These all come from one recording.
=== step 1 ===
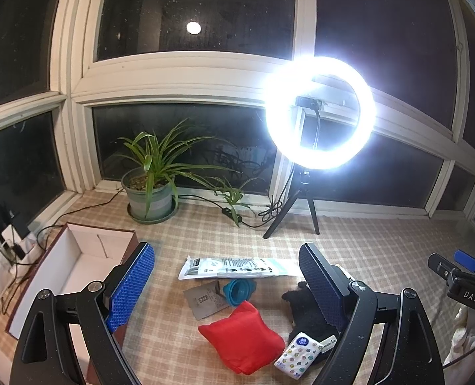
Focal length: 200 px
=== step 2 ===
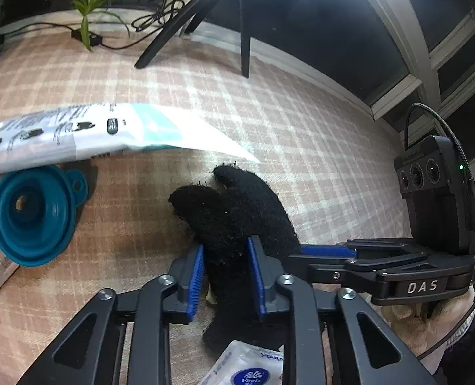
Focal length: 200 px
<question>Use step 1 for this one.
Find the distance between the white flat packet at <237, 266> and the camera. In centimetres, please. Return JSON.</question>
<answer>{"answer_cm": 38.0}</answer>
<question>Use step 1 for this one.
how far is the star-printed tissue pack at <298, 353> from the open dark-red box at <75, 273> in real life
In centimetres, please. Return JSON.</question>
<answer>{"answer_cm": 48.5}</answer>
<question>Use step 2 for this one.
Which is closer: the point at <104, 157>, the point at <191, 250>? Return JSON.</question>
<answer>{"answer": "point at <191, 250>"}</answer>
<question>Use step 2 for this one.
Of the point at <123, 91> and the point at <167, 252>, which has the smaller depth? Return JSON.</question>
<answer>{"answer": "point at <167, 252>"}</answer>
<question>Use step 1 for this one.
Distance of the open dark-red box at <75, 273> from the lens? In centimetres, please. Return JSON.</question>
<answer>{"answer_cm": 33.0}</answer>
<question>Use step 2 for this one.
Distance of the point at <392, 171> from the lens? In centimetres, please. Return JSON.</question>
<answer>{"answer_cm": 54.2}</answer>
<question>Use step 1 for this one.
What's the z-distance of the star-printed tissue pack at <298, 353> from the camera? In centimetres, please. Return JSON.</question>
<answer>{"answer_cm": 23.9}</answer>
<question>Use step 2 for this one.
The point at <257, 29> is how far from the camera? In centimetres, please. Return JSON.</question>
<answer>{"answer_cm": 33.9}</answer>
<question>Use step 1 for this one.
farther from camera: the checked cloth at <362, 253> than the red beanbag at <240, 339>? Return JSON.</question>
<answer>{"answer": true}</answer>
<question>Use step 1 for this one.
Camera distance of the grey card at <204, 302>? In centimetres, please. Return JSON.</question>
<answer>{"answer_cm": 34.4}</answer>
